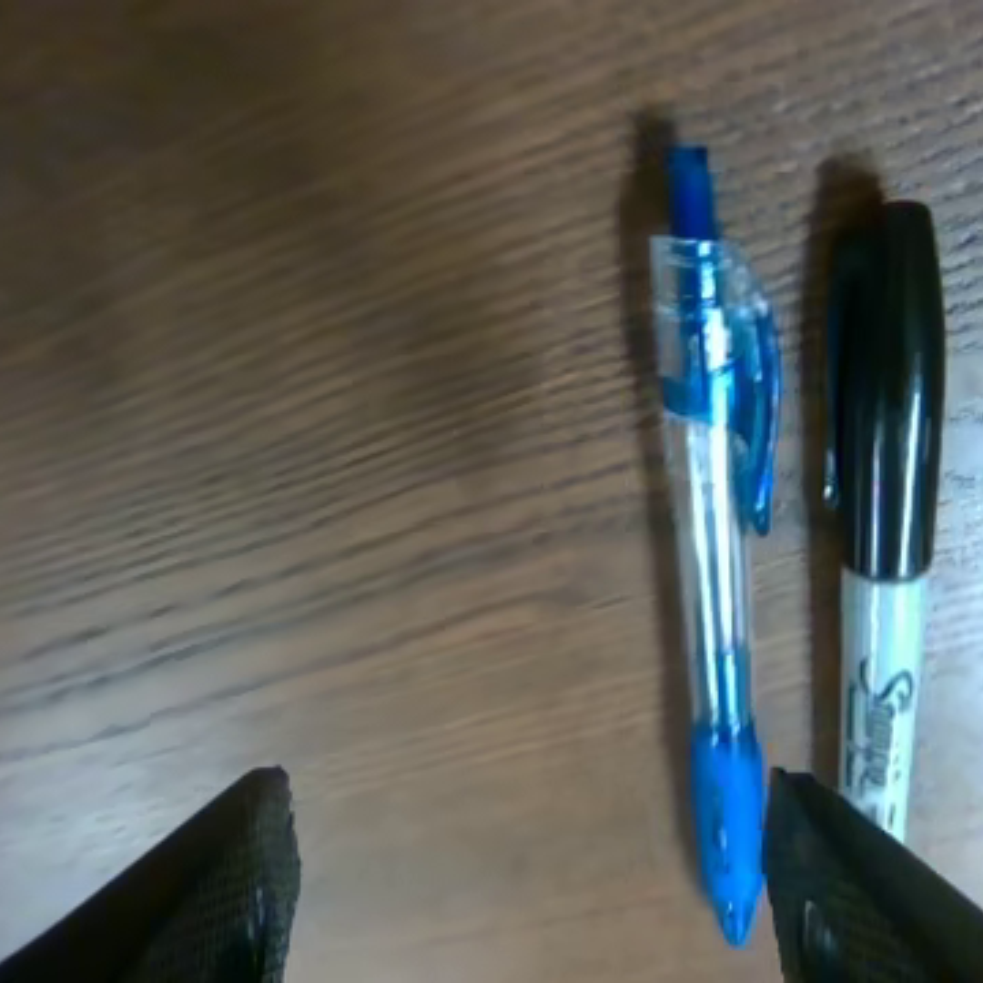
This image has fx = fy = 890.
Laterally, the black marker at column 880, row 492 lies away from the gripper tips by 1.8 inches right.
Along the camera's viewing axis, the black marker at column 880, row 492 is 4.7 inches out.
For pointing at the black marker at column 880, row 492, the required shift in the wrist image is up.
